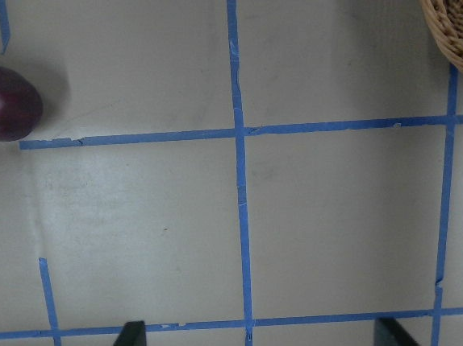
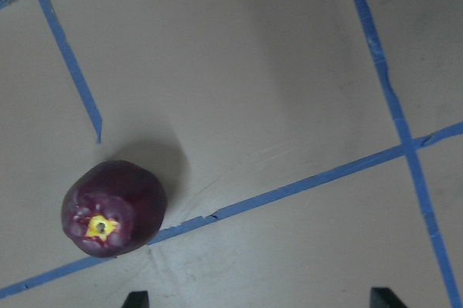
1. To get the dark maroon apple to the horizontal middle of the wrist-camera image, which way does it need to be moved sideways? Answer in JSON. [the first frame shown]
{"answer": "right"}
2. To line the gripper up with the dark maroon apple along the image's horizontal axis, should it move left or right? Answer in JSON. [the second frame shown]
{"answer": "left"}
